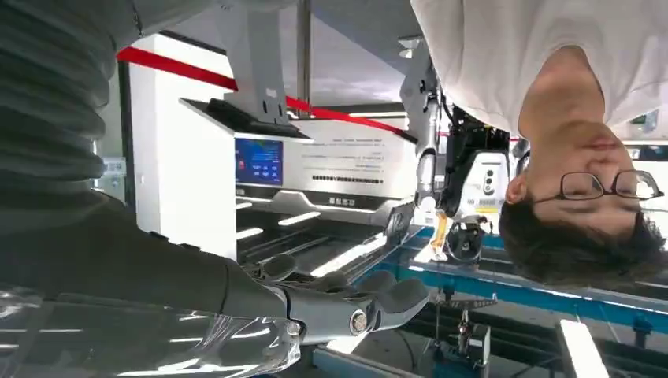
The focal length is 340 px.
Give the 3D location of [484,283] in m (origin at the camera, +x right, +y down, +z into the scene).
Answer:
(1.791, 1.097, 4.036)

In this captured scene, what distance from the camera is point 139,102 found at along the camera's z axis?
3142 mm

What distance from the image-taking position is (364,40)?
10.843 ft

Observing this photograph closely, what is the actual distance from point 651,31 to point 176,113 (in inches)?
133.31

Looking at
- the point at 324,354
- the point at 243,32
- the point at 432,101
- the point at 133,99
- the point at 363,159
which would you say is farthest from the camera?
the point at 363,159

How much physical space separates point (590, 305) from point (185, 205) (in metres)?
4.276

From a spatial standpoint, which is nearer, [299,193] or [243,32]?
[243,32]

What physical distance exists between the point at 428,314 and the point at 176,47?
3486 millimetres

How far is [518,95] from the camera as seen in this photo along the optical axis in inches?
24.52

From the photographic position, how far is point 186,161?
3352 mm

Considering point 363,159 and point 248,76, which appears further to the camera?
point 363,159

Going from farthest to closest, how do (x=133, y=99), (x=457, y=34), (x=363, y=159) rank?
(x=363, y=159) > (x=133, y=99) > (x=457, y=34)

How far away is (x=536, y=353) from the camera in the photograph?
2829 mm

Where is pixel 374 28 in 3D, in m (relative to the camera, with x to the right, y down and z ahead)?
(0.355, -1.440, 2.995)

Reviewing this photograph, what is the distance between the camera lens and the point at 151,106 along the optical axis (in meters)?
3.075

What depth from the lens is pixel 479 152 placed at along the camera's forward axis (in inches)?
68.09

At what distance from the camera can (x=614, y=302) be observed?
3.476m

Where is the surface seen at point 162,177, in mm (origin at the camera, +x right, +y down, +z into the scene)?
(-1591, -132, 3148)

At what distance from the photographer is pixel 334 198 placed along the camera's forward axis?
25.210 feet

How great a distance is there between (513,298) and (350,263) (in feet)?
6.507

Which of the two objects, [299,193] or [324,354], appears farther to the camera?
[299,193]

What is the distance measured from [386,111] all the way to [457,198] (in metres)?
5.320

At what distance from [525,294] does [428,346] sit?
4.559 ft
